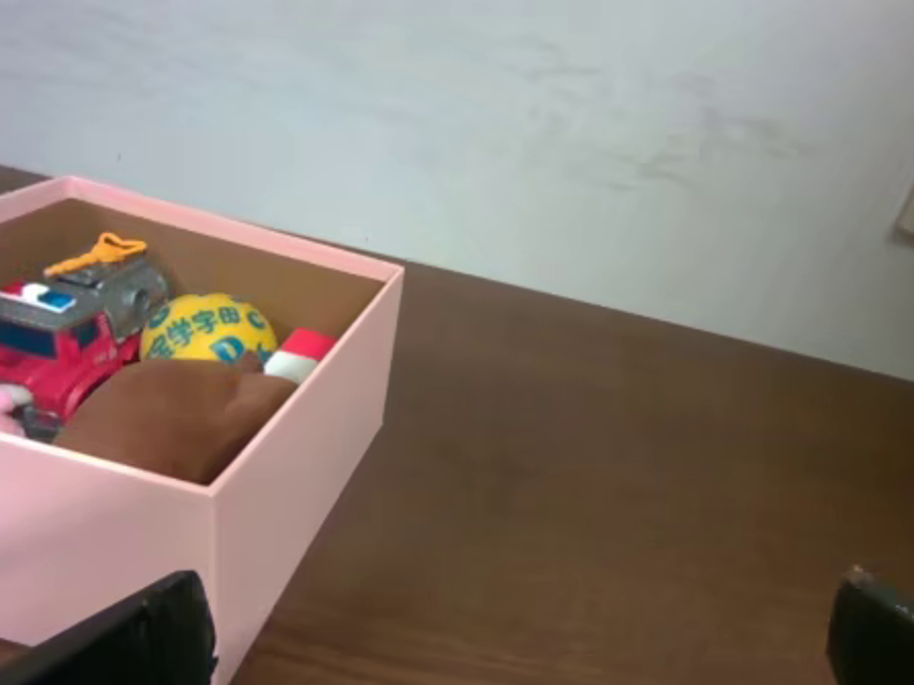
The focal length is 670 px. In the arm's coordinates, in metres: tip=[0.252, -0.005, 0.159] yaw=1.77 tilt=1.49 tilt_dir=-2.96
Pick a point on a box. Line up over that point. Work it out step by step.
Box: pixel (29, 528)
Where the gripper would land: below the image
Error right in the image ~ -0.136 m
Error up in the image ~ 0.086 m
Image right, in the arm's axes = (cos(yaw), sin(yaw)) = (cos(1.77), sin(1.77)) = (-0.198, 0.980)
Image up, in the arm's axes = (-sin(yaw), cos(yaw)) = (-0.980, -0.198)
Move = error right * image right + error up * image up = -0.136 * (-0.198, 0.980) + 0.086 * (-0.980, -0.198) = (-0.057, -0.150) m
Goal = tip + move = (0.252, -0.005) + (-0.057, -0.150) = (0.195, -0.155) m
Distance to move = sqrt((-0.057)**2 + (-0.150)**2) = 0.160 m
Lined up to begin with (within 0.02 m)? 0.160 >= 0.02, so no
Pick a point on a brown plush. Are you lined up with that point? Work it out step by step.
Brown plush: pixel (174, 416)
Where the gripper would land: below the image
Error right in the image ~ -0.119 m
Error up in the image ~ 0.144 m
Image right, in the arm's axes = (cos(yaw), sin(yaw)) = (cos(1.77), sin(1.77)) = (-0.198, 0.980)
Image up, in the arm's axes = (-sin(yaw), cos(yaw)) = (-0.980, -0.198)
Move = error right * image right + error up * image up = -0.119 * (-0.198, 0.980) + 0.144 * (-0.980, -0.198) = (-0.118, -0.145) m
Goal = tip + move = (0.252, -0.005) + (-0.118, -0.145) = (0.134, -0.150) m
Distance to move = sqrt((-0.118)**2 + (-0.145)**2) = 0.187 m
Lined up (within 0.02 m)? 0.187 >= 0.02, so no
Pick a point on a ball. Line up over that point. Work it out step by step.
Ball: pixel (205, 328)
Where the gripper would land: below the image
Error right in the image ~ -0.142 m
Error up in the image ~ 0.226 m
Image right, in the arm's axes = (cos(yaw), sin(yaw)) = (cos(1.77), sin(1.77)) = (-0.198, 0.980)
Image up, in the arm's axes = (-sin(yaw), cos(yaw)) = (-0.980, -0.198)
Move = error right * image right + error up * image up = -0.142 * (-0.198, 0.980) + 0.226 * (-0.980, -0.198) = (-0.193, -0.184) m
Goal = tip + move = (0.252, -0.005) + (-0.193, -0.184) = (0.059, -0.189) m
Distance to move = sqrt((-0.193)**2 + (-0.184)**2) = 0.267 m
Lined up to begin with (within 0.02 m)? 0.267 >= 0.02, so no
